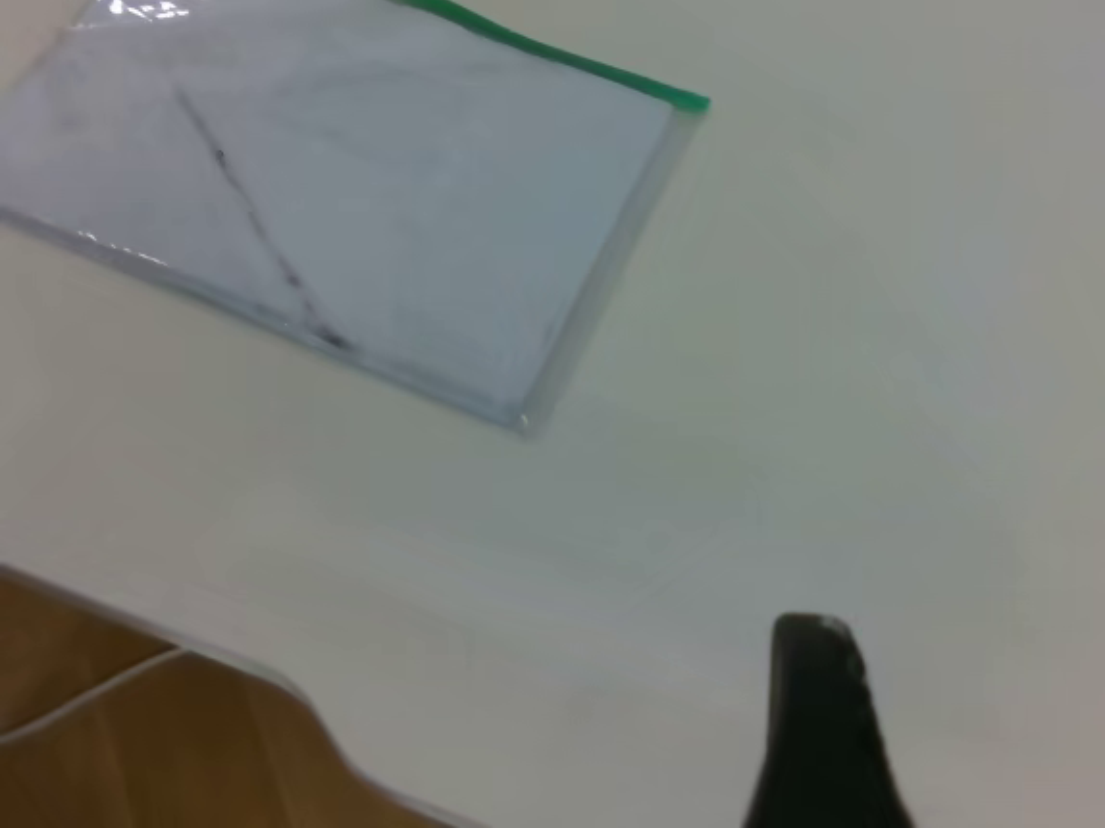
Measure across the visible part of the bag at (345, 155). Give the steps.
Real size ≈ 32.8 cm
Edge pixels: (60, 30), (619, 276)
Apparent size = √((619 - 60)² + (276 - 30)²) = 611 px
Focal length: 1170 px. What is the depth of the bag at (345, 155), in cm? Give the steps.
Distance from the camera = focal length × real size / apparent size = 1170 × 32.8 / 611 = 62.8 cm
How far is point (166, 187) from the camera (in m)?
0.581
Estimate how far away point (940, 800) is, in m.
0.461
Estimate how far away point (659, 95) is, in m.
0.647
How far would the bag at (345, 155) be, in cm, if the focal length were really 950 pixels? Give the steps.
Distance from the camera = focal length × real size / apparent size = 950 × 32.8 / 611 = 51.0 cm
